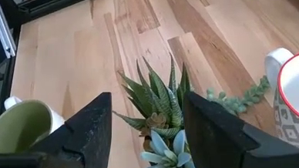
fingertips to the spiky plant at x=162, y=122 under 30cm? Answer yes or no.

Yes.

